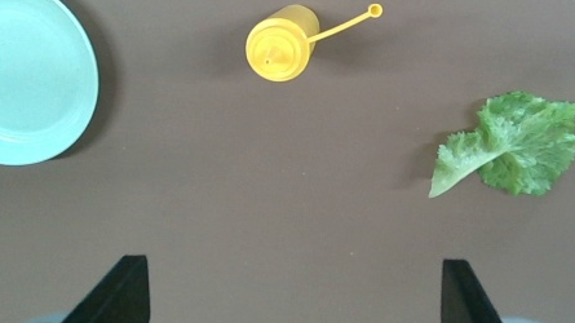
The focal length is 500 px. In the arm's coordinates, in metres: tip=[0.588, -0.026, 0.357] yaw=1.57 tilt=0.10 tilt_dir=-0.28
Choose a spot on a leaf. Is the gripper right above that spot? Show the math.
Leaf: at (523, 144)
Going straight down, the gripper lands at: (328, 73)
Error right in the picture ≈ 0.199 m
Error up in the picture ≈ -0.072 m
Picture right, in the arm's axes = (cos(yaw), sin(yaw)) = (cos(1.57), sin(1.57)) = (0.001, 1.000)
Picture up, in the arm's axes = (-sin(yaw), cos(yaw)) = (-1.000, 0.001)
Move = error right * picture right + error up * picture up = 0.199 * (0.001, 1.000) + (-0.072) * (-1.000, 0.001) = (0.072, 0.199) m
Target = tip + move = (0.588, -0.026) + (0.072, 0.199) = (0.660, 0.173) m
Distance to move = sqrt(0.072^2 + 0.199^2) = 0.212 m
Lined up (within 0.02 m)? 0.212 >= 0.02, so no
